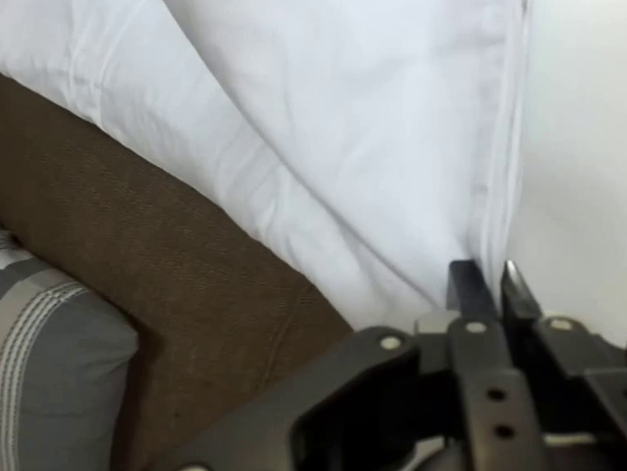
> Distance of the spot at (x=21, y=141) from the lens?
a. 60cm b. 39cm c. 139cm d. 91cm
a
> Give me the depth of the spot at (x=69, y=183).
a. 57cm b. 18cm c. 32cm
a
> What's the length of the vector from the spot at (x=69, y=183) to the spot at (x=98, y=317)?
a. 12cm b. 2cm c. 6cm d. 3cm
a
> Checking: how far is the spot at (x=377, y=348) from the spot at (x=170, y=190)?
a. 61cm b. 42cm
b
> Looking at this photo, what's the depth of the spot at (x=98, y=317)?
a. 30cm b. 56cm c. 16cm
b
> the depth at the spot at (x=377, y=348)?
a. 12cm b. 3cm c. 24cm d. 6cm
a
